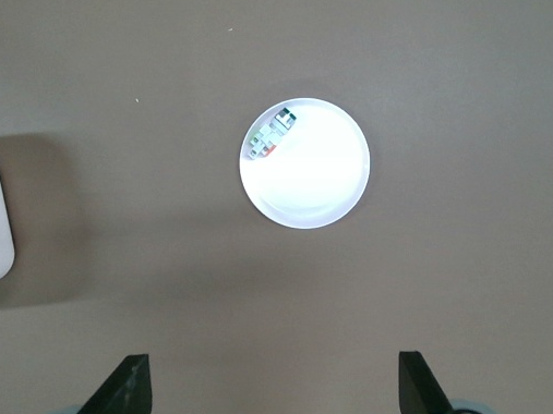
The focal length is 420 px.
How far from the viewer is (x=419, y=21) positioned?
0.574 m

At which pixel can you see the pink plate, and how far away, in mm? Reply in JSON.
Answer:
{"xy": [327, 178], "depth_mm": 607}

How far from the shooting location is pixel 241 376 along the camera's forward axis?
66.3 centimetres

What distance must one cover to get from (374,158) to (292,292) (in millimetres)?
234

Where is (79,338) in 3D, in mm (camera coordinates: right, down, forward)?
(-307, 205, 673)

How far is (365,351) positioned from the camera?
644 mm

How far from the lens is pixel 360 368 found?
64.8 cm

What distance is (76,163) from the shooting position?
2.086ft

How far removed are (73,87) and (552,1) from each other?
0.685 m

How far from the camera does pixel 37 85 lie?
0.624 meters

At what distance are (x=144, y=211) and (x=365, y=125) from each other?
34.8 centimetres

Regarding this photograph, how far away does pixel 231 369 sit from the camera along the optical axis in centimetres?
66.3

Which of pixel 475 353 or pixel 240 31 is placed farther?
pixel 475 353

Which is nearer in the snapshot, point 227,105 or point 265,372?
point 227,105

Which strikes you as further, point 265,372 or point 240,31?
point 265,372

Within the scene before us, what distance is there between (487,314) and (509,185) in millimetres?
198

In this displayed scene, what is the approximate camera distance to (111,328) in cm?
66.7

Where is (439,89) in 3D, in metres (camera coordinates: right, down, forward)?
(0.231, -0.167, 0.585)
